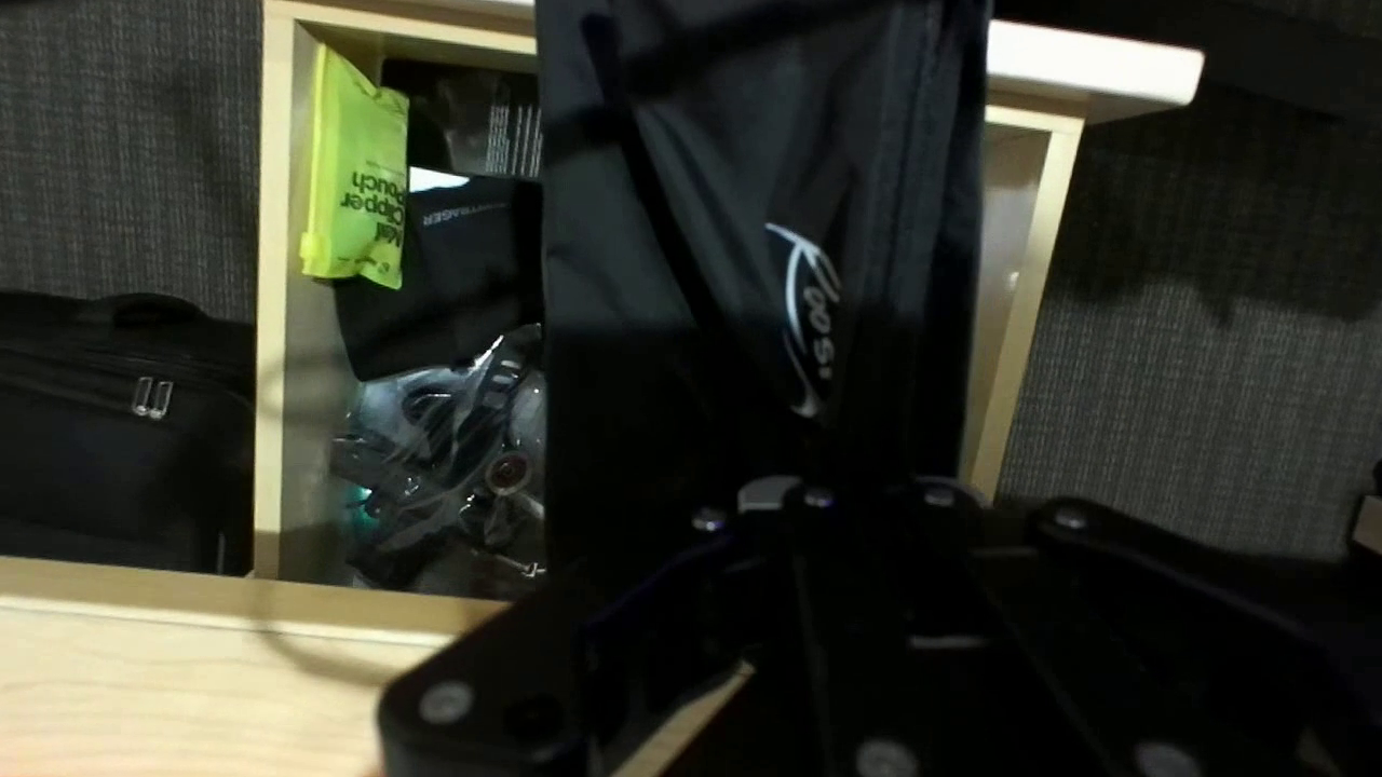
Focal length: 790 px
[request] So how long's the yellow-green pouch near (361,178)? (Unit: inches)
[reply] roughly 3.7 inches
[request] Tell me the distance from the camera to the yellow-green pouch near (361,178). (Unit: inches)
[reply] roughly 14.0 inches
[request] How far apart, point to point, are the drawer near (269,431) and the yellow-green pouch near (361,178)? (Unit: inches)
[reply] roughly 4.7 inches
